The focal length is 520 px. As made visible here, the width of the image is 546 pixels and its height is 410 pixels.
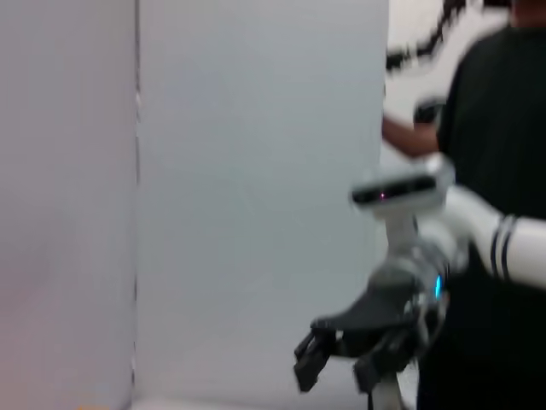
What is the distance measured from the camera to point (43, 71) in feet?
1.93

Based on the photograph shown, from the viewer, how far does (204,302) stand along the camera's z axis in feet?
2.89

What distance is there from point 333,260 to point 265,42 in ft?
1.23

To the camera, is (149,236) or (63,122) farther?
(149,236)

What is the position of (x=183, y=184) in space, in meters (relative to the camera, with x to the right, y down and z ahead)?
(-0.139, -0.038, 0.866)

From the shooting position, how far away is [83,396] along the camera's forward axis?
0.72 meters

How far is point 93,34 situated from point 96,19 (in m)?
0.02

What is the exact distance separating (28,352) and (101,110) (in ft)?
1.09

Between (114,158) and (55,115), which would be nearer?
(55,115)

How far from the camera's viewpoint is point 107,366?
31.22 inches

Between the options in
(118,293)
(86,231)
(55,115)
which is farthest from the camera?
(118,293)

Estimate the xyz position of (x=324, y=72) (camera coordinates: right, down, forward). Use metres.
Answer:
(0.093, -0.218, 0.844)

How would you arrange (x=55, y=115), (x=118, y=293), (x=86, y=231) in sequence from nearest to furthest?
(x=55, y=115)
(x=86, y=231)
(x=118, y=293)

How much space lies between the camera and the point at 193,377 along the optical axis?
0.89m

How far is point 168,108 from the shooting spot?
857 millimetres

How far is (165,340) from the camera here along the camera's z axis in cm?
88.8

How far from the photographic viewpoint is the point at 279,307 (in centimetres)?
87.5

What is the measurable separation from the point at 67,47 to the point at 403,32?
7.282 feet

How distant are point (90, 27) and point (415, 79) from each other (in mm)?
2084

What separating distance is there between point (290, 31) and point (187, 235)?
1.226ft

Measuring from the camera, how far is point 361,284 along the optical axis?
86.8cm

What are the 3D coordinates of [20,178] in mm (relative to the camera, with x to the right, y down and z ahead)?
(-261, -30, 557)

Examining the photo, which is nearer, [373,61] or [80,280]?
[80,280]
